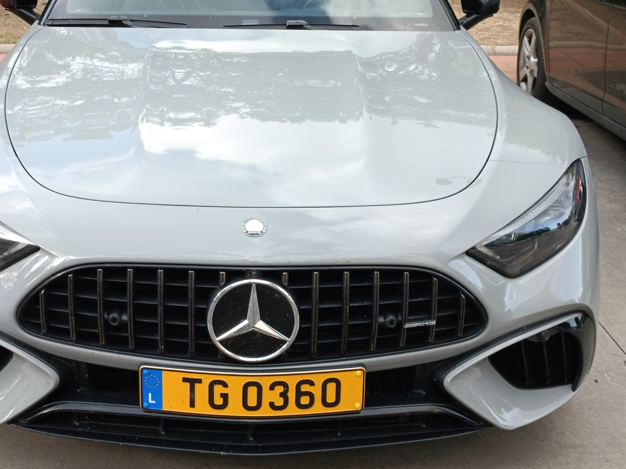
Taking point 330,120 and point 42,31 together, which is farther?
point 42,31

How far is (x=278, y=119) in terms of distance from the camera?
3.37 metres

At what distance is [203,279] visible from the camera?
2.86 meters

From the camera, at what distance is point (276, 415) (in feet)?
9.58

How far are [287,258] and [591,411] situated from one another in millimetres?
1387

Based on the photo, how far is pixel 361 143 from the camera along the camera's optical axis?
128 inches

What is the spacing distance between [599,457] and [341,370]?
0.99 metres

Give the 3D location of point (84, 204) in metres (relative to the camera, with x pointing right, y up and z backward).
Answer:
(-0.59, 0.08, -2.96)

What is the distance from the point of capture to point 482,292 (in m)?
2.99

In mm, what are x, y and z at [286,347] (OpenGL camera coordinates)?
(-67, -275, -2887)

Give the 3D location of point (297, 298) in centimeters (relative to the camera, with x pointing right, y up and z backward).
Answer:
(-4, -16, -289)

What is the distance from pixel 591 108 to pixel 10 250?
4.28 m

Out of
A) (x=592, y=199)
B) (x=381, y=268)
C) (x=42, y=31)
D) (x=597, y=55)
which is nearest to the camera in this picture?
(x=381, y=268)

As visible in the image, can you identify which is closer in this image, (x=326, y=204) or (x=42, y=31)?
(x=326, y=204)

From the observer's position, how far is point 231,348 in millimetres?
2886

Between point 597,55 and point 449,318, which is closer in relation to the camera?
point 449,318

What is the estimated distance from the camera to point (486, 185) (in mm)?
3138

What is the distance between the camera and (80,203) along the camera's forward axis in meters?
2.96

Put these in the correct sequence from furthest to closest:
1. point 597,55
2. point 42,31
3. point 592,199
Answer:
1. point 597,55
2. point 42,31
3. point 592,199

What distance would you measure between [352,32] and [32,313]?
1.85 meters

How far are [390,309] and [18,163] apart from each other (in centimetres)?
109

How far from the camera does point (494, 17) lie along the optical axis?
11429 mm

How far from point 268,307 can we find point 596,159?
4242 mm
